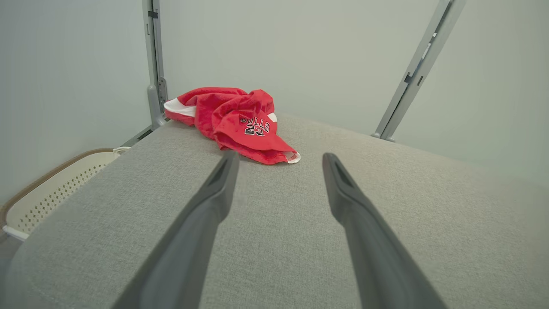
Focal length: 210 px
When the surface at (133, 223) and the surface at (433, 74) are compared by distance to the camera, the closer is the surface at (133, 223).
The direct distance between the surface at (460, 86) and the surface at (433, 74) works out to 10.7 cm.
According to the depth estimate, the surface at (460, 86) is 74.1 cm from the camera.
